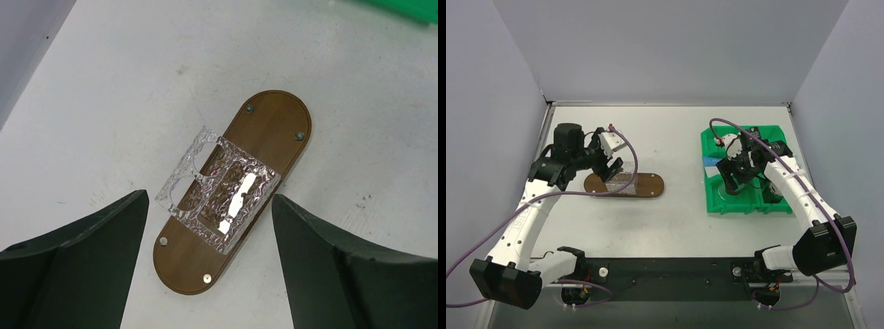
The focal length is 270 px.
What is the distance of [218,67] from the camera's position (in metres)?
0.411

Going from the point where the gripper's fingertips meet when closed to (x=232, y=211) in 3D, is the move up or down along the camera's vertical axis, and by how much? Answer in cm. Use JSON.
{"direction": "down", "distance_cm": 2.9}

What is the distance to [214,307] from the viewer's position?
0.375m

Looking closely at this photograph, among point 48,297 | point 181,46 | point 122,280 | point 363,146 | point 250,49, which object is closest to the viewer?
point 48,297

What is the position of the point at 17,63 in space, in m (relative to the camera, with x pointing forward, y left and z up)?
(0.494, 0.371, 0.193)

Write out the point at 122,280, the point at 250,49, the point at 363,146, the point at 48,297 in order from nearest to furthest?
the point at 48,297
the point at 122,280
the point at 363,146
the point at 250,49

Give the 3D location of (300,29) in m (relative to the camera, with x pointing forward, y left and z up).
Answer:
(0.389, -0.121, 0.200)

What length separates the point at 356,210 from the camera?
34.8 cm

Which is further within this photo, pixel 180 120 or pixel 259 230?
pixel 180 120

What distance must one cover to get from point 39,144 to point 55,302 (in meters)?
0.491

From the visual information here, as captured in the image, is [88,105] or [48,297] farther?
[88,105]

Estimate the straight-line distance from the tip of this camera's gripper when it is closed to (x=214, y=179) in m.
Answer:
0.135

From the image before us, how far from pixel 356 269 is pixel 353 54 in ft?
1.286

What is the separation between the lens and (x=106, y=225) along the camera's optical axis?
9.7 cm

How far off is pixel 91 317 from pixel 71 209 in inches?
16.05

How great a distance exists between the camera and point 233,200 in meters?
0.279

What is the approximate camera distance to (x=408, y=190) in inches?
13.28

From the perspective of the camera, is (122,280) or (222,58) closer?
(122,280)

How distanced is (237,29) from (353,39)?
0.546ft

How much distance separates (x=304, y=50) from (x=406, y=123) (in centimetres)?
16.9

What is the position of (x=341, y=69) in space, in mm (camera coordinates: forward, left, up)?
(370, -172, 137)

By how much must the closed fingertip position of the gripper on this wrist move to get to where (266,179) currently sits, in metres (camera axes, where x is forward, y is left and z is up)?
(0.122, -0.054, 0.005)

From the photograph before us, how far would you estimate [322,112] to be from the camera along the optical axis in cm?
37.0

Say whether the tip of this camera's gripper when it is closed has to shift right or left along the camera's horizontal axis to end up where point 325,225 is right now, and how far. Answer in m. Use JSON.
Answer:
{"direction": "right", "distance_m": 0.043}

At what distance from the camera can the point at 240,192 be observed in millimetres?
278

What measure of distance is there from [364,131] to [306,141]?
0.083 metres

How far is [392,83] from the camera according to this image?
354 mm
